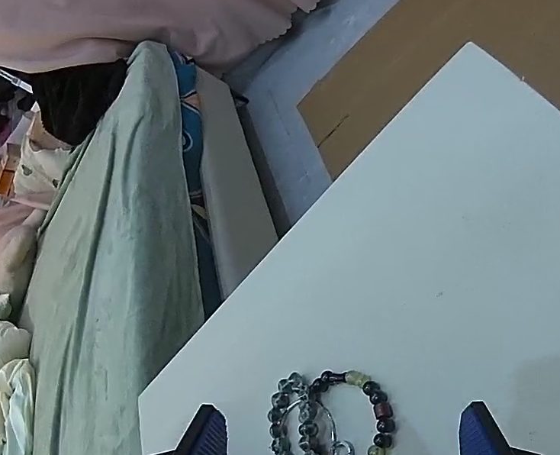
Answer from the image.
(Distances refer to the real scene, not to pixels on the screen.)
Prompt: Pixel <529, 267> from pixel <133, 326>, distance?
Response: 50.4 centimetres.

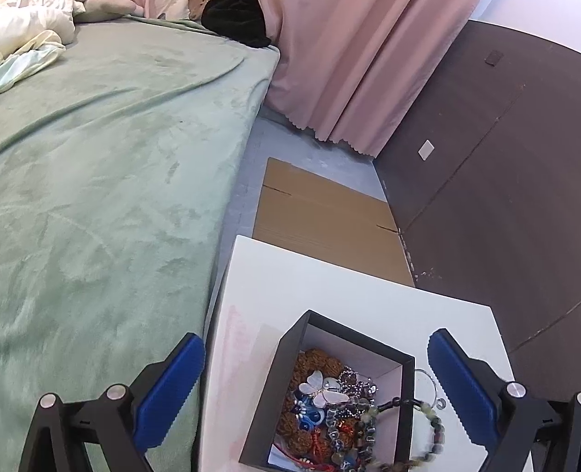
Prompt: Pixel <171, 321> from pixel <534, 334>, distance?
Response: 85.2 centimetres.

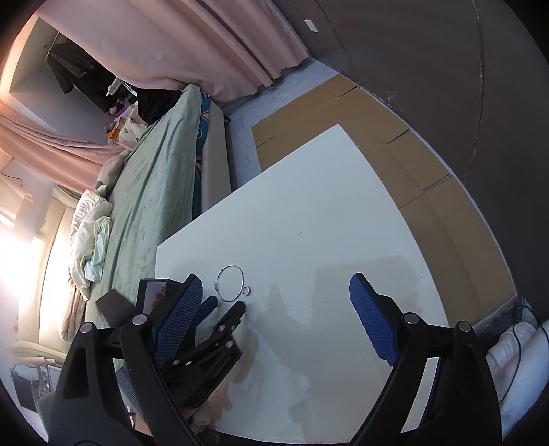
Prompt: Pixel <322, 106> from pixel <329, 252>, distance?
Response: 105.0 centimetres.

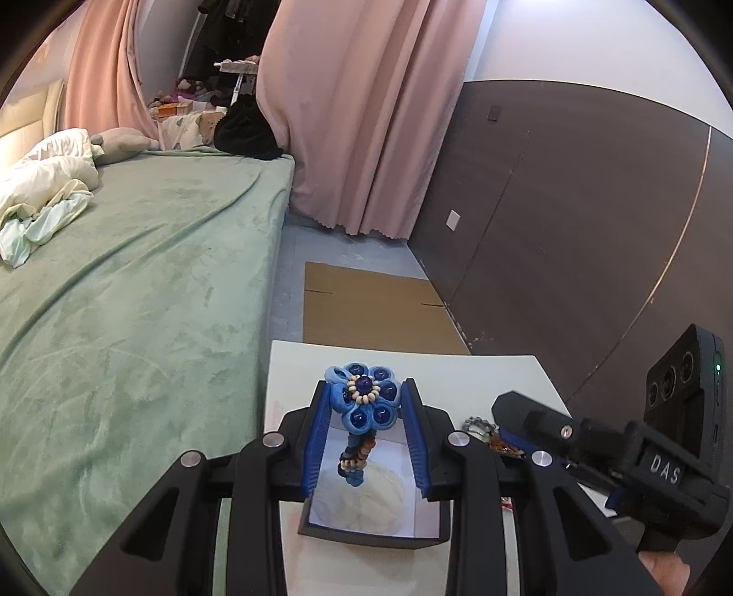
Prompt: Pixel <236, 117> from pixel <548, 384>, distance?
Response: 167.1 centimetres.

